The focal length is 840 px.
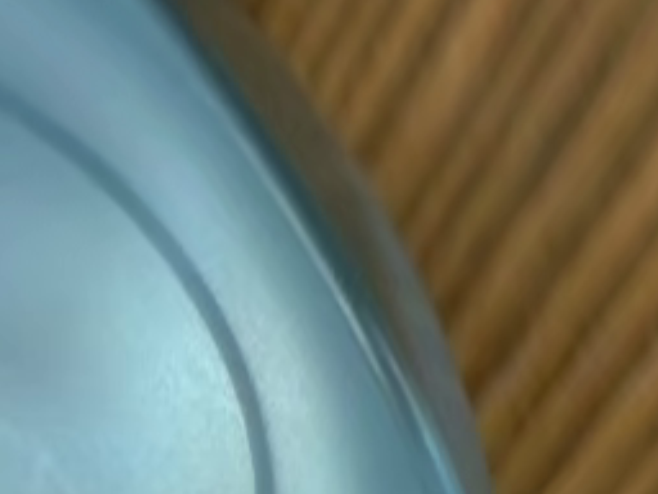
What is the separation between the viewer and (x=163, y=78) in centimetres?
10.2

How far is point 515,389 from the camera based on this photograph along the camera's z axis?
0.104 m

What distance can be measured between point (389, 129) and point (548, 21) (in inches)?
0.87

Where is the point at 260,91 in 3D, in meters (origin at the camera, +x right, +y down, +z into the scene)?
(-0.007, -0.018, 0.100)

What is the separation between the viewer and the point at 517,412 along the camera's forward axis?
10.5 cm

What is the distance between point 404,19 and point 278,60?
0.016m

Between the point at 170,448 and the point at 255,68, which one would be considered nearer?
the point at 255,68

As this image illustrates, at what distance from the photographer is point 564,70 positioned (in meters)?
0.089

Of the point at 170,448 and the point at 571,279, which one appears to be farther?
the point at 170,448

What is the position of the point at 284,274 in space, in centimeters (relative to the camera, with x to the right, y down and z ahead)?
(-0.5, 0.3, 10.5)

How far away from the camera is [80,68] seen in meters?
0.106

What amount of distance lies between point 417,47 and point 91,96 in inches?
1.57

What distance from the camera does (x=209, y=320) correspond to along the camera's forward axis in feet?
0.365

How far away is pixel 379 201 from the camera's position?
10.1 cm

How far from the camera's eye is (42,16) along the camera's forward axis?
0.345 feet

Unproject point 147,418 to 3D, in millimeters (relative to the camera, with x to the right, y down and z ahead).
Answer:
(-23, 23, 119)

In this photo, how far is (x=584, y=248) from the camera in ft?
0.310

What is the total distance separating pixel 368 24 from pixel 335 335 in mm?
38

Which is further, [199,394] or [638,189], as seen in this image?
[199,394]

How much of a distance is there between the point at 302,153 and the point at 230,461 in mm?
44
